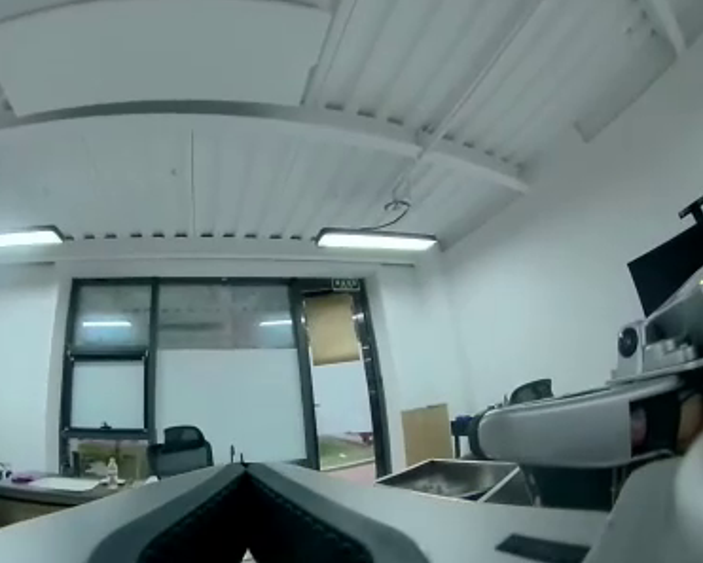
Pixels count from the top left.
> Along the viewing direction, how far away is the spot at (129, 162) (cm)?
approximately 161.8cm
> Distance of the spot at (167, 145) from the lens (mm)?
approximately 1647mm
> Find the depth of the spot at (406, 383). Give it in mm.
approximately 3651mm
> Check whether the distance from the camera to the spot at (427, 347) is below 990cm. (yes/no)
yes
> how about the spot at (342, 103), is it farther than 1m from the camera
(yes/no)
yes
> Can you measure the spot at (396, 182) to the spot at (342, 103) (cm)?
approximately 105.5cm
